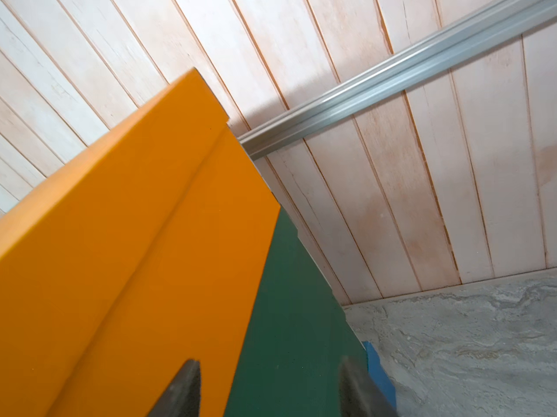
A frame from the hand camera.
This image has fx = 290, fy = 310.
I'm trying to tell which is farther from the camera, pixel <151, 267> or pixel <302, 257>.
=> Pixel <302, 257>
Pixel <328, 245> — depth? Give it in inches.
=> 21.7 inches
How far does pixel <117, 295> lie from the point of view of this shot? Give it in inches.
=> 5.0 inches
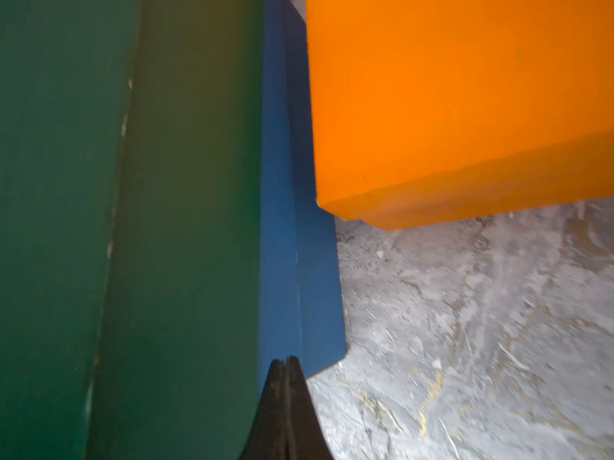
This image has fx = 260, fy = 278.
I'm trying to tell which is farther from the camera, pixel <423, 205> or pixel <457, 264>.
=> Pixel <457, 264>
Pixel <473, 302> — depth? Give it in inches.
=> 7.8 inches
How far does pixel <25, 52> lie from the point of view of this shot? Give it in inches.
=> 2.4 inches
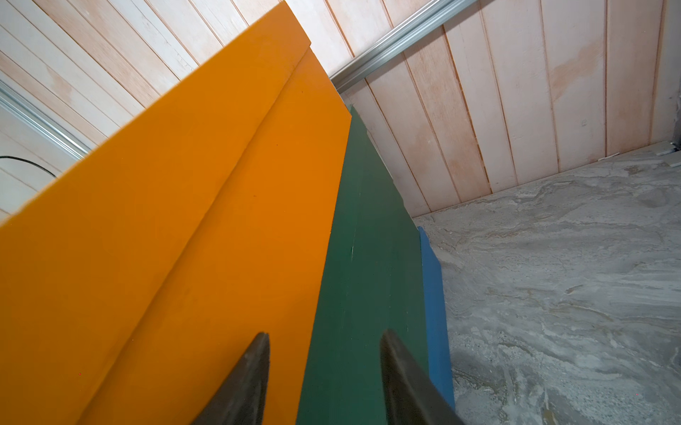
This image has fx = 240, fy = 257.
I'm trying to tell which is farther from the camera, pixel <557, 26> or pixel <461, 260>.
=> Pixel <461, 260>
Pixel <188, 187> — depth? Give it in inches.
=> 3.6 inches
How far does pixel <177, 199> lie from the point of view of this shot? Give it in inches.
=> 3.4 inches
